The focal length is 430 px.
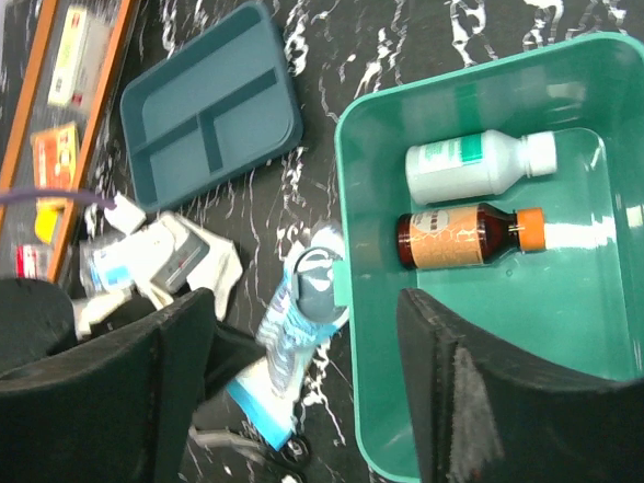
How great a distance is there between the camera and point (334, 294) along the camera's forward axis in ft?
0.86

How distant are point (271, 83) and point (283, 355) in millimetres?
263

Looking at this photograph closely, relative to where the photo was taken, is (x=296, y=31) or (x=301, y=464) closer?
(x=301, y=464)

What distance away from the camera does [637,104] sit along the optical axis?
0.674ft

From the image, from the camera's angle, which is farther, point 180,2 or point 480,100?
point 180,2

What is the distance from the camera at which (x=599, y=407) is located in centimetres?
4.6

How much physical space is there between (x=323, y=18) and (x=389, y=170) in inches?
7.81

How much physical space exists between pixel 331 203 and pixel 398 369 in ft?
0.55

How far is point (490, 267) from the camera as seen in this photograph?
1.067 ft

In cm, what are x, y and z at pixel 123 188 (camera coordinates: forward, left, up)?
(53.5, 24.6, 6.5)

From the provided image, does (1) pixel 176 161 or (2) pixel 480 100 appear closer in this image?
(2) pixel 480 100

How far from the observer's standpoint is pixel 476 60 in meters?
0.34

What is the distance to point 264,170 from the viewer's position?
0.43 metres

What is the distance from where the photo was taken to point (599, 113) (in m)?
0.27

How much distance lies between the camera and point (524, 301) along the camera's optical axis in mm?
312

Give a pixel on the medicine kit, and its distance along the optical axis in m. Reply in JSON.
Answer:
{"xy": [590, 319], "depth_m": 0.292}

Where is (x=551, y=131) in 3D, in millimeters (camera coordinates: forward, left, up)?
(281, -152, 72)

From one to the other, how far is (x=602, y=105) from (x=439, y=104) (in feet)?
0.32
